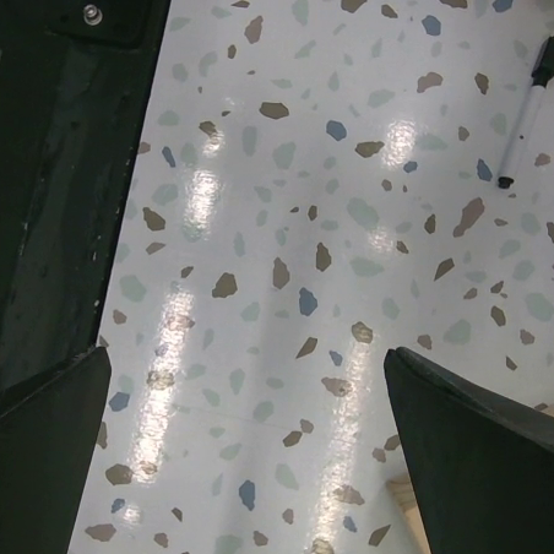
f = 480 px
Only counting the approach direction, the marker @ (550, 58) is forward of the fingertip plane by 24cm.
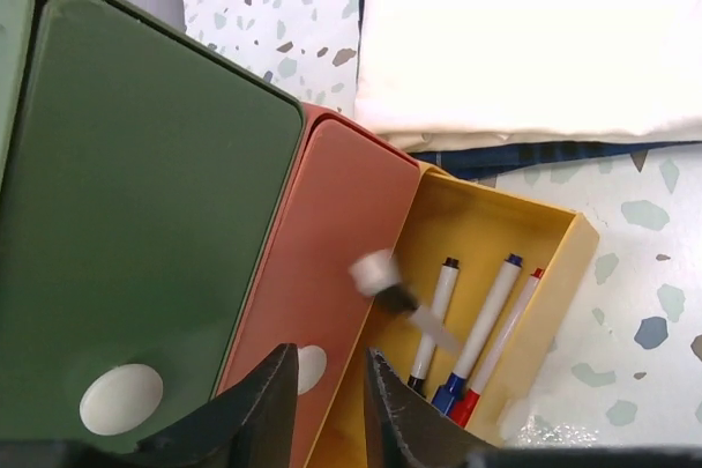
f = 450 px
Only counting the approach direction, the drawer box @ (469, 222) is forward of the fingertip plane by 11cm.
